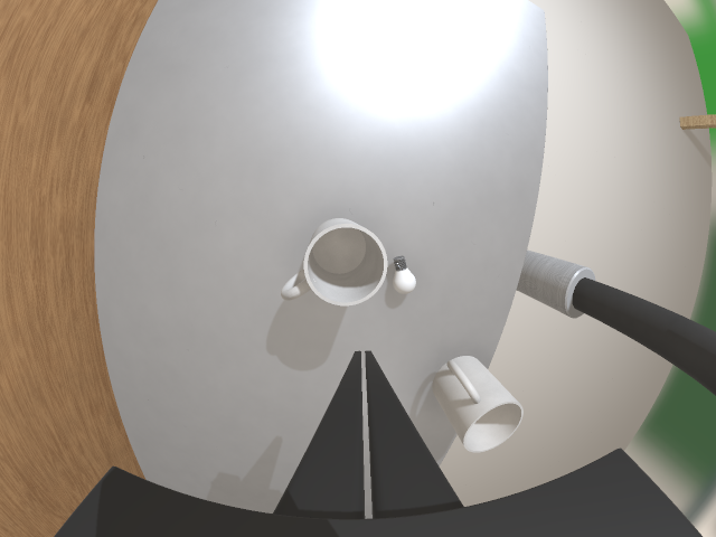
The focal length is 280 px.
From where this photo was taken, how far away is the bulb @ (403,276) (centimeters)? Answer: 31.3 cm
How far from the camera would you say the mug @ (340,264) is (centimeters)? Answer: 32.1 cm
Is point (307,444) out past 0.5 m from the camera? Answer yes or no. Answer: no
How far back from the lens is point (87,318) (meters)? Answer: 0.335 m
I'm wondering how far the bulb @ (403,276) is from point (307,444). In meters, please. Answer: 0.310 m
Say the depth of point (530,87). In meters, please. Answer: 0.300 m
